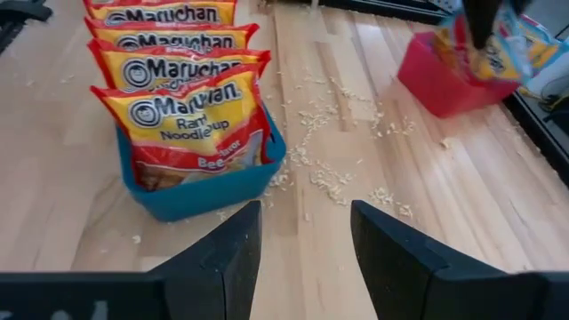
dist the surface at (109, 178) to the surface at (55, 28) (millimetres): 253
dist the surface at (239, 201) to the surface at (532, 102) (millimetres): 510
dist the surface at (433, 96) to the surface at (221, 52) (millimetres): 324
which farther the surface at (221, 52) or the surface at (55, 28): surface at (55, 28)
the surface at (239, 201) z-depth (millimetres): 274
